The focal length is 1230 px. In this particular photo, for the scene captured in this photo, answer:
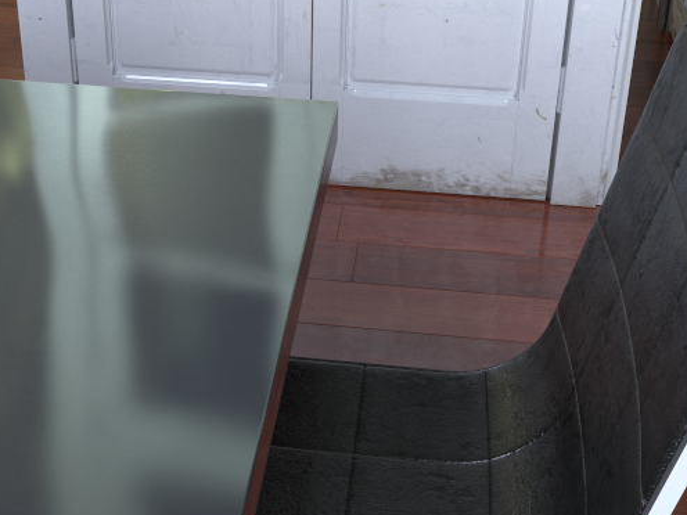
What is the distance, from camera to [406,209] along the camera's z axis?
263 centimetres

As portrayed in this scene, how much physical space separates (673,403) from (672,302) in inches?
4.6

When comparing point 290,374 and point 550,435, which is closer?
point 550,435

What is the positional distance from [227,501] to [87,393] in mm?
181

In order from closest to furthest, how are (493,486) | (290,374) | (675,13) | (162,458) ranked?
(162,458), (493,486), (290,374), (675,13)

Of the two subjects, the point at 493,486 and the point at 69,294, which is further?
the point at 493,486

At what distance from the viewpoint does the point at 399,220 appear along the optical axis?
102 inches

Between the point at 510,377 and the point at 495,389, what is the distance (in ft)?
0.07

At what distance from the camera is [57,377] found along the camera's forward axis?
3.62 ft

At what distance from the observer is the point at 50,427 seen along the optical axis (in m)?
1.05

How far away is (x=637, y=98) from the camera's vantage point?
311cm

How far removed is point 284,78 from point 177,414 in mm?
1588

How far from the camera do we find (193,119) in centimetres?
153

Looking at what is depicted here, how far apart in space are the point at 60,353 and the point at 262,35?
1.51 m

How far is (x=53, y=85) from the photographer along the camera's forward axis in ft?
5.25

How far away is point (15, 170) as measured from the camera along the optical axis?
141 cm

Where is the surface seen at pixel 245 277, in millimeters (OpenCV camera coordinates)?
(-99, 20, 1243)

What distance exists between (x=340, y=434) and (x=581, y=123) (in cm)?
137

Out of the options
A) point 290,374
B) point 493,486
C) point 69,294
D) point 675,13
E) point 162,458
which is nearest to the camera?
point 162,458

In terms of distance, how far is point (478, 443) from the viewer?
1.34 meters

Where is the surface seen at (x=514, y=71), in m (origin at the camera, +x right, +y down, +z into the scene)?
(0.35, -0.38, 2.53)

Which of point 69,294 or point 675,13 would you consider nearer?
point 69,294

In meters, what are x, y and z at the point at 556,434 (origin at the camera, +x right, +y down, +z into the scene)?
(0.21, 0.17, 1.27)
